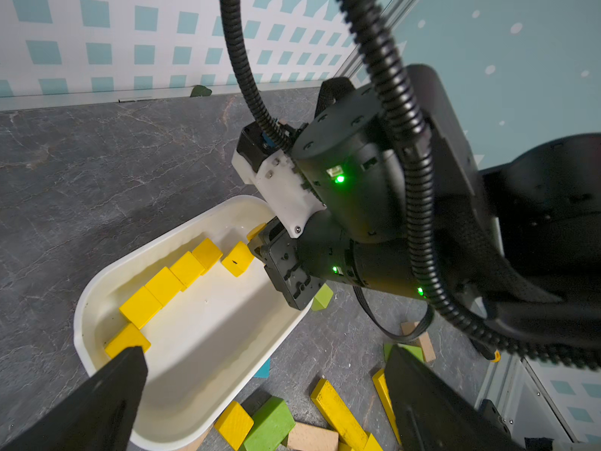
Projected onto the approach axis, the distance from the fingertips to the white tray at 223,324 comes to 167 millimetres.
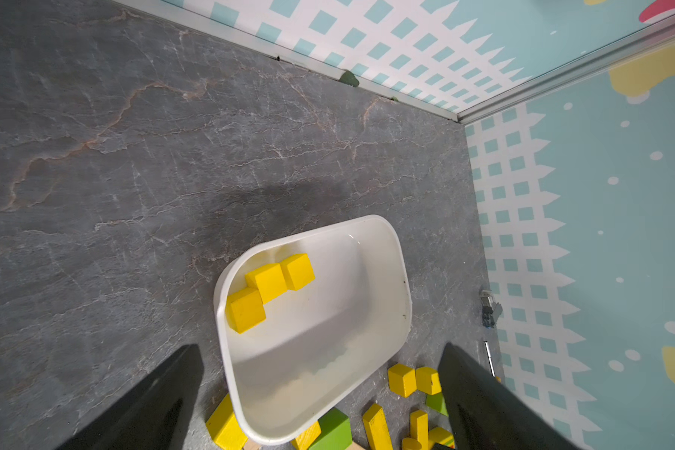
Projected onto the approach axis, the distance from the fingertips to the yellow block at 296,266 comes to 166 millimetres.
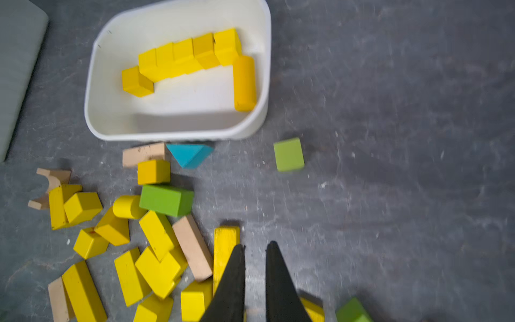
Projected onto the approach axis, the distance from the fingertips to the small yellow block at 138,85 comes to 218 millimetres.
